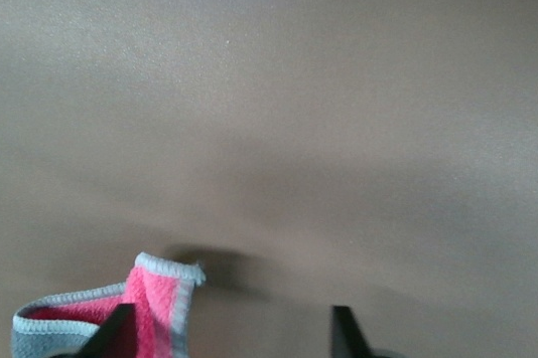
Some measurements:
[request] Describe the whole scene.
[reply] A smooth, greyish-brown surface fills most of the view, with soft shadows and faint reflections on it. A folded pink cloth with light blue stitched edging sits in the lower left corner. Two dark gripper fingers poke in from the bottom, one of them in front of the cloth.
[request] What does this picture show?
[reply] It shows a pink and light blue cloth on a plain greyish surface, with the black tips of a gripper at the bottom edge.
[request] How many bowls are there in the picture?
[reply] There are no bowls in the picture.
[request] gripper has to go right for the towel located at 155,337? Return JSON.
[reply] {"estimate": false}
